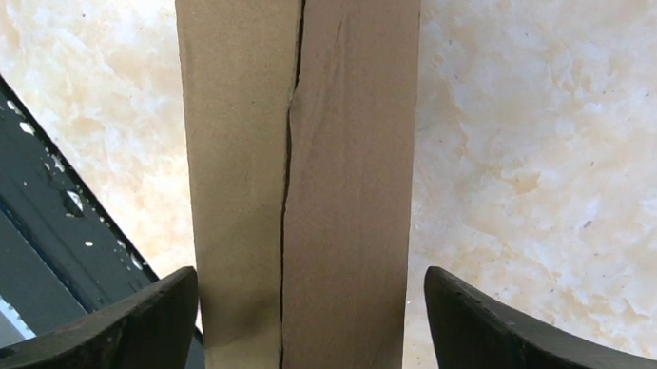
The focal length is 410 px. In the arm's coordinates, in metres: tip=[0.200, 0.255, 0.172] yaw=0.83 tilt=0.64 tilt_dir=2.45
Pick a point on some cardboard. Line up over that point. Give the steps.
Cardboard: at (300, 135)
Spot straight below the gripper: (311, 275)
Gap right in the image: about -0.001 m
Gap up in the image: about 0.050 m
Image right, in the arm's axes = (cos(yaw), sin(yaw)) = (cos(0.83), sin(0.83)) = (0.675, 0.738)
Image up, in the arm's axes = (-sin(yaw), cos(yaw)) = (-0.738, 0.675)
Move = gap right * image right + gap up * image up = -0.001 * (0.675, 0.738) + 0.050 * (-0.738, 0.675) = (-0.038, 0.033) m
New position = tip + move = (0.200, 0.255) + (-0.038, 0.033) = (0.162, 0.288) m
Length of the move = sqrt((-0.038)^2 + 0.033^2) = 0.050 m
Lined up to begin with (within 0.02 m)? 0.050 >= 0.02, so no
